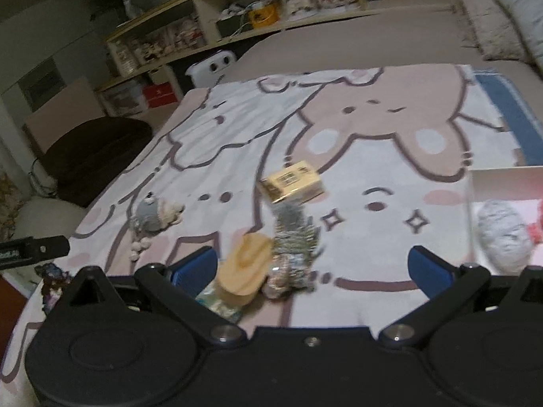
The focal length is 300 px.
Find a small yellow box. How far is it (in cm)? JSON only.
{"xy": [299, 181], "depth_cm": 38.3}
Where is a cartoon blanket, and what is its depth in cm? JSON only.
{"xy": [393, 139], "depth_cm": 44.2}
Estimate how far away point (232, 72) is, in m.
0.879
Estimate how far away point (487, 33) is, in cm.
62.0
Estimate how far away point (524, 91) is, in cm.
49.5
